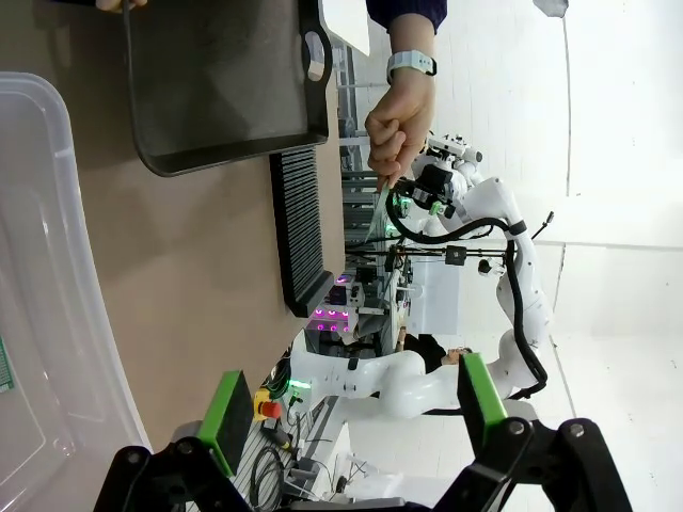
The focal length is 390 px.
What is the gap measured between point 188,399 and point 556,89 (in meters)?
4.633

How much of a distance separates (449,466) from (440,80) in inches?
158.75

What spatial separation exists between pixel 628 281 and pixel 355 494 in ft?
15.801

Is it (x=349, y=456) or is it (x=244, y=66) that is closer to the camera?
(x=244, y=66)

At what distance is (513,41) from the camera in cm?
352.6

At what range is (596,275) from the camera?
427.3cm

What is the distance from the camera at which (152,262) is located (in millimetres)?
402

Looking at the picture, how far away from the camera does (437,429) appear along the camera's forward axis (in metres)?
3.630

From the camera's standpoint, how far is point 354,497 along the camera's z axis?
3.971ft

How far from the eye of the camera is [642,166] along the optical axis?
11.824 ft

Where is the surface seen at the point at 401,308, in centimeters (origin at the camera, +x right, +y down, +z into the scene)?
(46.2, 35.8, 292.2)

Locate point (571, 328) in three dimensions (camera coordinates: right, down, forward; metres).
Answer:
(3.165, 0.909, 4.628)

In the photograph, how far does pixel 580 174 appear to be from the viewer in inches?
153.38

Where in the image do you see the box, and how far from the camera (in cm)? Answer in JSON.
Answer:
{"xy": [43, 268], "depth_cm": 21.8}

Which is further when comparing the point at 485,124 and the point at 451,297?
the point at 485,124

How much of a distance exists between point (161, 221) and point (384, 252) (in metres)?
2.299

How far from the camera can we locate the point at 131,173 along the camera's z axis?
35.9 cm

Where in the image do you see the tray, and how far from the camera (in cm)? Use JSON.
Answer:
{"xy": [215, 86], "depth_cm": 41.5}

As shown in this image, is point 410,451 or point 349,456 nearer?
point 349,456
